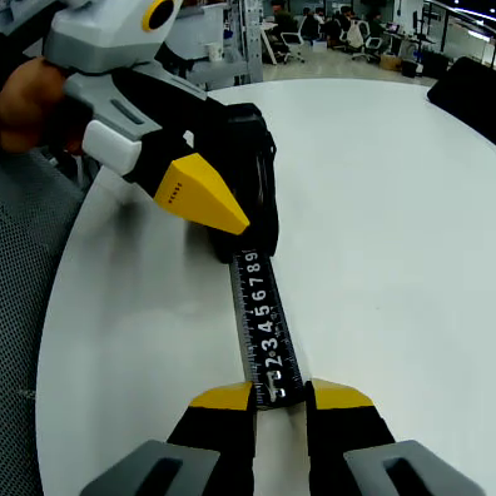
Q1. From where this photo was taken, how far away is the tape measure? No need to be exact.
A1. 12 centimeters

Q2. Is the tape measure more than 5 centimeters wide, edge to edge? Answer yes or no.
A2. no

